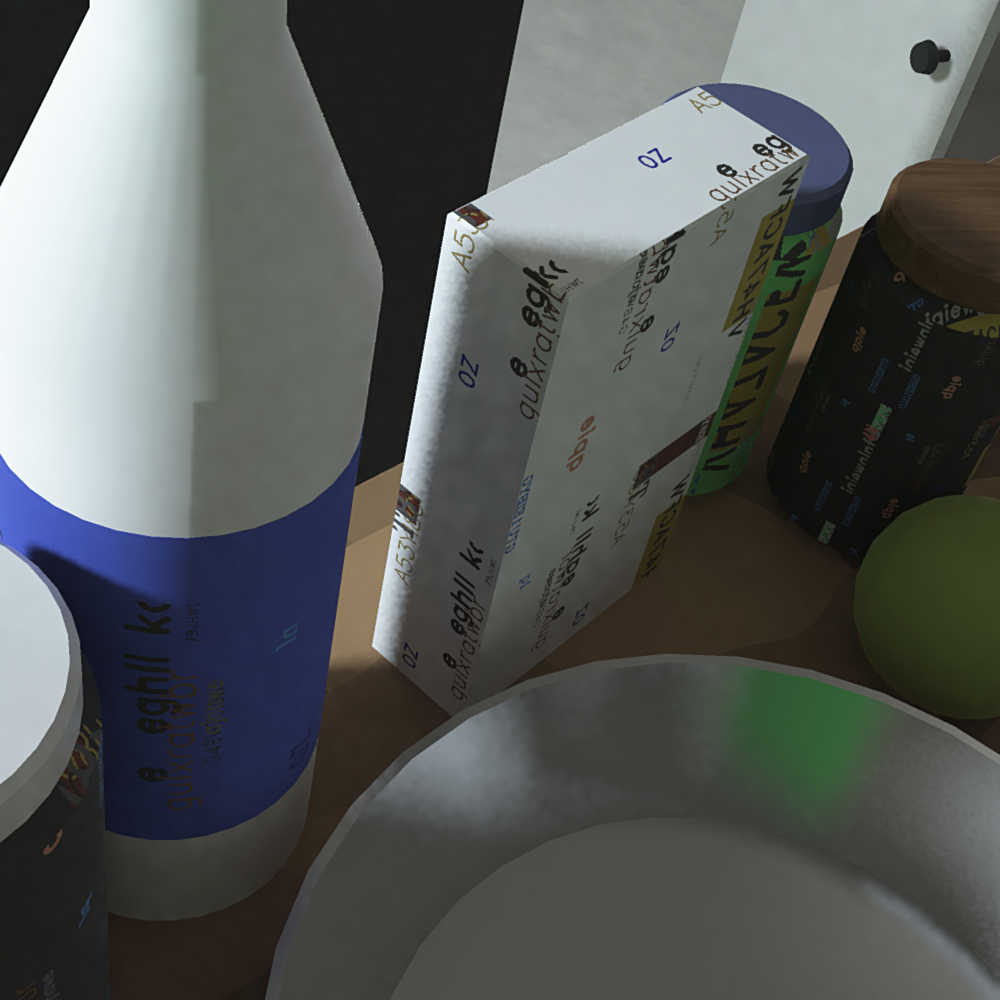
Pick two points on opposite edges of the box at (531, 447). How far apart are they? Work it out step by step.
Real size ~ 18.1 cm
Opposite edges: (438, 703), (657, 107)
Size in pixels = sqrt((657 - 438)**2 + (703 - 107)**2) = 635 px
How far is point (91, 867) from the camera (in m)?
0.31
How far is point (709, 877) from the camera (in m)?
0.44
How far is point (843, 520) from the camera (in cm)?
52.1
